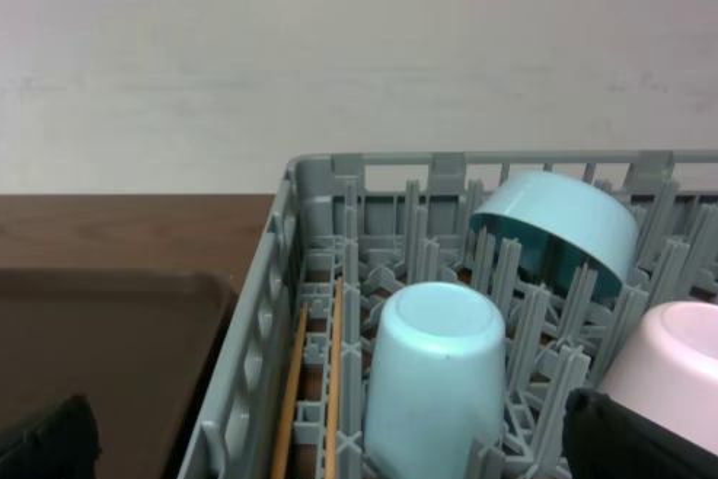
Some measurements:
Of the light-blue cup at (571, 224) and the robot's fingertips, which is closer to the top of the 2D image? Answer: The light-blue cup at (571, 224) is nearer the top of the 2D image than the robot's fingertips.
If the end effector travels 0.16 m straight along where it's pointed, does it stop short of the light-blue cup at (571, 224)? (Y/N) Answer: Y
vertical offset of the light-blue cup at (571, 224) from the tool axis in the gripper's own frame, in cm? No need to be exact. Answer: You'd move 3 cm down.
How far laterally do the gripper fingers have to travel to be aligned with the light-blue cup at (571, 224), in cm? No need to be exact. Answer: Something like 16 cm to the right.
